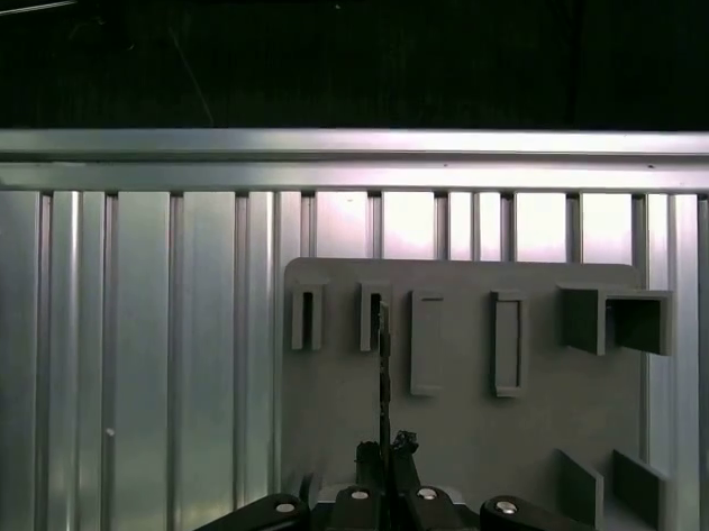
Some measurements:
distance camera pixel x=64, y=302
Roughly 262 millimeters.

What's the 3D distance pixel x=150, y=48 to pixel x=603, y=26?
Roughly 1090 millimeters.

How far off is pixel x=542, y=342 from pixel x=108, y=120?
Roughly 1127 millimeters.

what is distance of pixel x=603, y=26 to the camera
Roughly 1073 millimeters.

